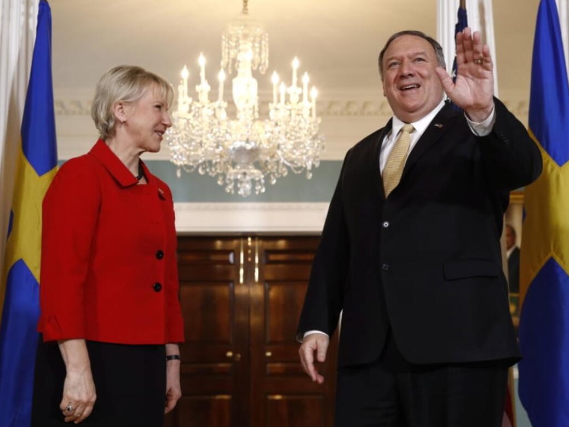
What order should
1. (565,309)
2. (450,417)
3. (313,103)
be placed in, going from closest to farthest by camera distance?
(450,417), (565,309), (313,103)

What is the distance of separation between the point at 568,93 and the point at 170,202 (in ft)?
4.71

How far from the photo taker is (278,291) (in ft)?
21.5

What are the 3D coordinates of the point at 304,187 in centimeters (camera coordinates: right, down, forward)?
(17, -22, 642)

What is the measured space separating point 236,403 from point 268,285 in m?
1.04

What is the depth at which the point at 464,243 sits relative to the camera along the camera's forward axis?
5.61 ft

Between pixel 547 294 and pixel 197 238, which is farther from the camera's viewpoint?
pixel 197 238

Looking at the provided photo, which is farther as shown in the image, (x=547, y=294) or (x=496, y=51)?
(x=496, y=51)

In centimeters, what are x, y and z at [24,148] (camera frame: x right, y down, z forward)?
(-92, -23, 264)

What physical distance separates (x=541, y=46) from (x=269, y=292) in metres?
4.23

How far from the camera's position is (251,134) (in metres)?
4.66

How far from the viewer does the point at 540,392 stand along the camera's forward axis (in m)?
2.33

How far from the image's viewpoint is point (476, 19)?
2.83m

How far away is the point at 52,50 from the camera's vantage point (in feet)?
18.1

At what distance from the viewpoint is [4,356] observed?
8.01ft

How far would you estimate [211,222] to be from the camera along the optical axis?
635 centimetres

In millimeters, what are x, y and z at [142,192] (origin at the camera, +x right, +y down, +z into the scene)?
(-367, -55, 1935)

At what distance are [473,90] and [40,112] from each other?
1690 mm

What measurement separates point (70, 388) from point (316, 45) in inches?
161

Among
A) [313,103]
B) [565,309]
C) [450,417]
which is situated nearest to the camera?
[450,417]

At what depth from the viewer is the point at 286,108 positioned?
472cm

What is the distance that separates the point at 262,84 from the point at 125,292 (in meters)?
4.55

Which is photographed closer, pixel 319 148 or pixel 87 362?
pixel 87 362
